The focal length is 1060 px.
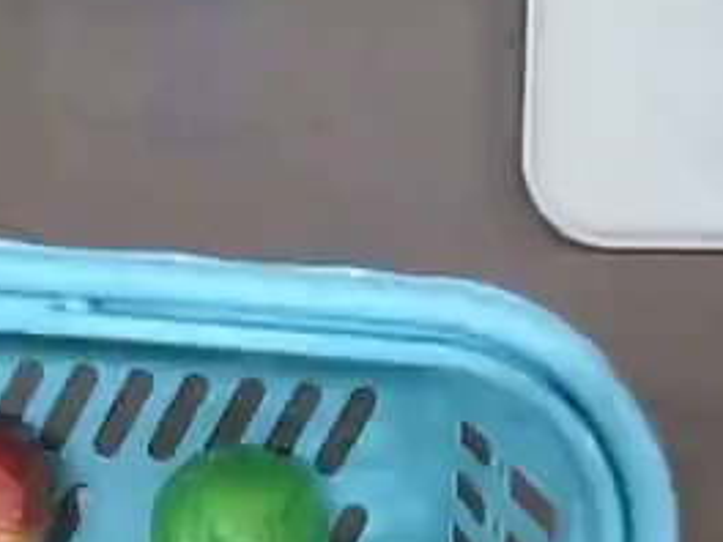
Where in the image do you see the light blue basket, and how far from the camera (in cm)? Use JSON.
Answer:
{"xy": [612, 496], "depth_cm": 23.7}

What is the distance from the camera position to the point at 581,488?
0.247 meters

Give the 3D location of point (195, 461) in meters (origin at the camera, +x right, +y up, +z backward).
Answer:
(-0.057, -0.066, -0.359)

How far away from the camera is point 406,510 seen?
0.411 m

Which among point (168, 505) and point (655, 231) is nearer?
point (168, 505)

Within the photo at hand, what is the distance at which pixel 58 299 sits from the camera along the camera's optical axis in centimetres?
23.4

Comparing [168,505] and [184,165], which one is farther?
[184,165]

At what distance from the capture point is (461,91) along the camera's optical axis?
406 millimetres

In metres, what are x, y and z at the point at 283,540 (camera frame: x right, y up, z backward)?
(-0.026, -0.090, -0.346)

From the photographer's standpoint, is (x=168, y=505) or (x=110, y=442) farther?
(x=110, y=442)

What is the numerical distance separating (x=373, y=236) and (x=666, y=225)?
111 mm

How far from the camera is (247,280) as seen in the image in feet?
0.758

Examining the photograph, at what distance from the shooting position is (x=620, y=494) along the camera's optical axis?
23.8 centimetres

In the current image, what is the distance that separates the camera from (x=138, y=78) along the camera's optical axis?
1.325 feet

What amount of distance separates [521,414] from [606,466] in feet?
0.086

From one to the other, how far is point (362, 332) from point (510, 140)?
19.1cm

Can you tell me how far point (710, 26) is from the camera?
40.5 centimetres

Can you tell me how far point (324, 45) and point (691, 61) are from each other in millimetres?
137
